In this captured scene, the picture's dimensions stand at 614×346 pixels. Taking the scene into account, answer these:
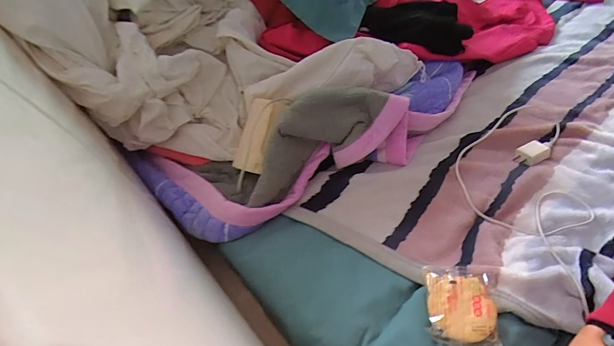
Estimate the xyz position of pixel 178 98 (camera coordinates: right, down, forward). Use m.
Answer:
(-0.215, -0.126, 0.606)

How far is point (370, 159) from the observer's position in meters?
0.625

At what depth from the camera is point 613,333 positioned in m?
0.247

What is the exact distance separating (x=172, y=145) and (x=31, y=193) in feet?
0.766

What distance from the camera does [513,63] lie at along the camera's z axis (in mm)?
744

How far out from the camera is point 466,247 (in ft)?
1.529

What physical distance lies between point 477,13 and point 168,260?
89.0 cm

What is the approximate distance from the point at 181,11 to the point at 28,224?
39.6 centimetres

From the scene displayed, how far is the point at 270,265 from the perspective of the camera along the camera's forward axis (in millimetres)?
498

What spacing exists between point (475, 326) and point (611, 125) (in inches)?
18.71

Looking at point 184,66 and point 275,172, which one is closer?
point 275,172

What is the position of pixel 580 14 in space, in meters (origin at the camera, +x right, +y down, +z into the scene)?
(0.698, -0.405, 0.851)

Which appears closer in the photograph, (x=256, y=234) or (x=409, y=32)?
(x=256, y=234)

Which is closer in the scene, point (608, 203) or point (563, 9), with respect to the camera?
point (608, 203)

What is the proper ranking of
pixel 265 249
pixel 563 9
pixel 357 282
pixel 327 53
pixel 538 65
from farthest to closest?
1. pixel 563 9
2. pixel 538 65
3. pixel 327 53
4. pixel 265 249
5. pixel 357 282

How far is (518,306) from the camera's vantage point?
0.392m

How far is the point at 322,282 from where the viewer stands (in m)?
0.467

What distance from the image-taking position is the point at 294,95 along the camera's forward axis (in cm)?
61.6

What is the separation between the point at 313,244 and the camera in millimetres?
508

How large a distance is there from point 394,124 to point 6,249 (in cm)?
52.1

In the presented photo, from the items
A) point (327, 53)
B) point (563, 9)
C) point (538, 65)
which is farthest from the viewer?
point (563, 9)

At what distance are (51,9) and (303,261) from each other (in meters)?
0.522

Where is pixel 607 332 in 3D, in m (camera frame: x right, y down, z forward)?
(0.226, 0.120, 0.251)
